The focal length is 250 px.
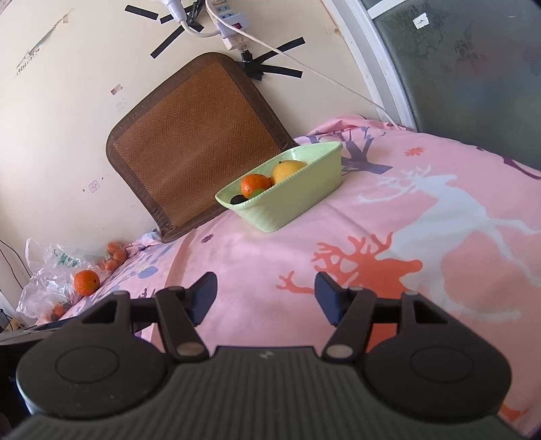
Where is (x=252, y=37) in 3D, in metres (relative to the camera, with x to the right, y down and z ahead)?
(-0.022, -0.342, 0.393)

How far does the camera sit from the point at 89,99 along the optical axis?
489 millimetres

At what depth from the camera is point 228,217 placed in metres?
0.466

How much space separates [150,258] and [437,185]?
20.50 inches

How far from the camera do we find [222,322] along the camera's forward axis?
214mm

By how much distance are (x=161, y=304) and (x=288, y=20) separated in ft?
2.151

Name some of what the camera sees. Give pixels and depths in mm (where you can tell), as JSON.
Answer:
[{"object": "yellow fruit", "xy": [287, 171], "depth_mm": 317}, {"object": "light green basket", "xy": [304, 193], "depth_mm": 303}, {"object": "brown woven mat", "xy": [189, 149], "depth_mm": 559}, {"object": "loose orange", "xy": [86, 282], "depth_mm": 479}, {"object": "clear plastic bag", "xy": [47, 277]}]

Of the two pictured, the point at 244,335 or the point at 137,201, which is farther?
the point at 137,201

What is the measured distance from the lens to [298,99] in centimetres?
55.7

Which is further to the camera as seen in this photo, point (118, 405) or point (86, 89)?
point (86, 89)

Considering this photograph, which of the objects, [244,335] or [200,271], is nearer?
[244,335]

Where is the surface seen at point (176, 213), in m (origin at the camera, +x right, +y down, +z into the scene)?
(-0.220, -0.009, 0.610)

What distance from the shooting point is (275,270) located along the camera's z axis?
9.67 inches

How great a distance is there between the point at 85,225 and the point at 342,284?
28.58 inches

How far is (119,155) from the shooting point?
546 millimetres

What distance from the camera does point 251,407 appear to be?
0.039 meters

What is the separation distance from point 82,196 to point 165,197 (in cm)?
26.9

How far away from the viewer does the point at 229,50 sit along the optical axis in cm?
49.3
